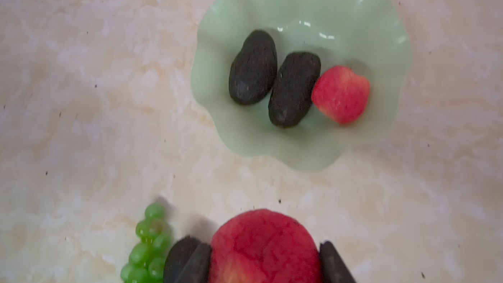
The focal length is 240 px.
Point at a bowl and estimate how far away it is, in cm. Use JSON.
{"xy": [323, 11], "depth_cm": 29.6}
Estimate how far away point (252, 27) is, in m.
0.305
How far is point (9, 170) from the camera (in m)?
0.325
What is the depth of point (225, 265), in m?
0.078
